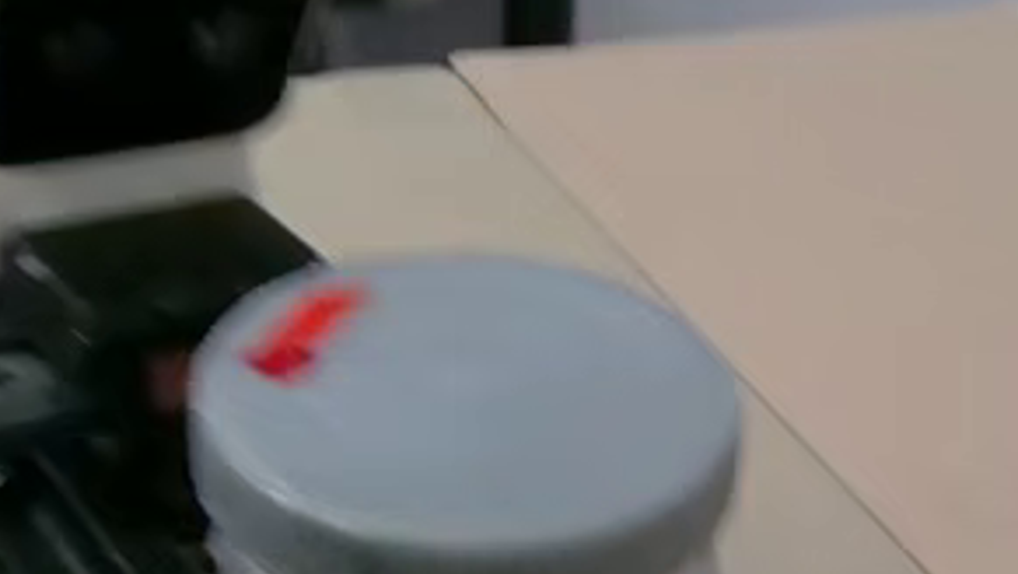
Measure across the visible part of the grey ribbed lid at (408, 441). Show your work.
True size ≈ 4.9 cm
Edge pixels: (194, 441), (736, 441)
Size in pixels = 736 - 194 = 542 px
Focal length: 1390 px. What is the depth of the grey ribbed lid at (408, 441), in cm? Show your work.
Distance from the camera = focal length * true size / size in pixels = 1390 * 4.9 / 542 = 12.6 cm
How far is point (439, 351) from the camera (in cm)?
13.3
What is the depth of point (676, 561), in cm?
12.3
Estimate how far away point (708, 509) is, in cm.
12.5
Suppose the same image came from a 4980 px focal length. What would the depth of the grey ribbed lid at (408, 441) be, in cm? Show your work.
Distance from the camera = focal length * true size / size in pixels = 4980 * 4.9 / 542 = 45.0 cm
